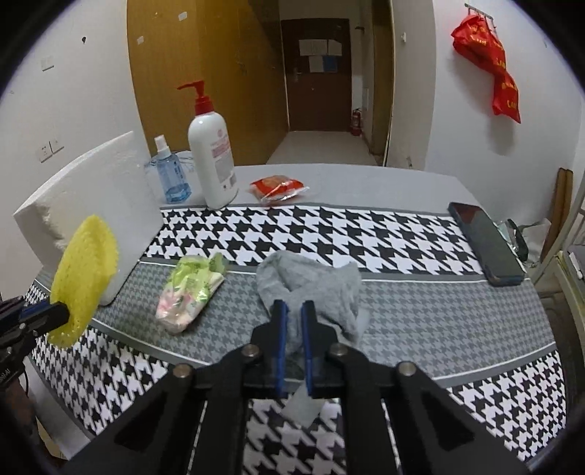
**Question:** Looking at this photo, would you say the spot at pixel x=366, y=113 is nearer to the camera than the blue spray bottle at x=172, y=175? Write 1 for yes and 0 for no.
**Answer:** 0

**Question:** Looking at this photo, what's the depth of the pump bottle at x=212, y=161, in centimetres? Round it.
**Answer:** about 28 centimetres

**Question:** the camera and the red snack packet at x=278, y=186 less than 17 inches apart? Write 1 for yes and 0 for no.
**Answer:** 1

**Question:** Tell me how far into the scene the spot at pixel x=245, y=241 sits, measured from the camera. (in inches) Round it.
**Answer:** about 11 inches

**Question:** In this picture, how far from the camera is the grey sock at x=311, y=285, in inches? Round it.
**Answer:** about 7 inches

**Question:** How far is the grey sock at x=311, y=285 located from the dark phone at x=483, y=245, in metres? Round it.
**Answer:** about 0.25 metres

